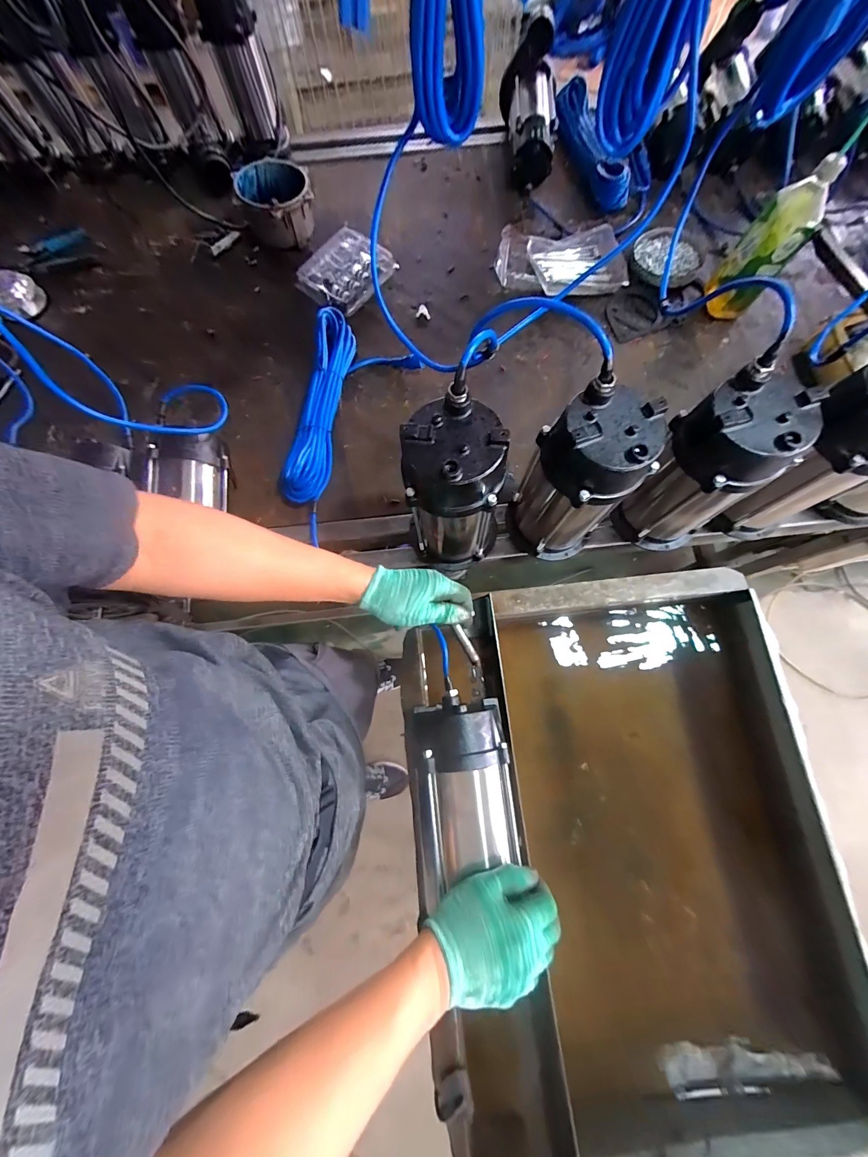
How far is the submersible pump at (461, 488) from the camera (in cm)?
51.6
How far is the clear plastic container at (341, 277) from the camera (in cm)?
76.4
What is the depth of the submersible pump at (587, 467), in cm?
51.7
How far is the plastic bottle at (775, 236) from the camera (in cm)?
64.8
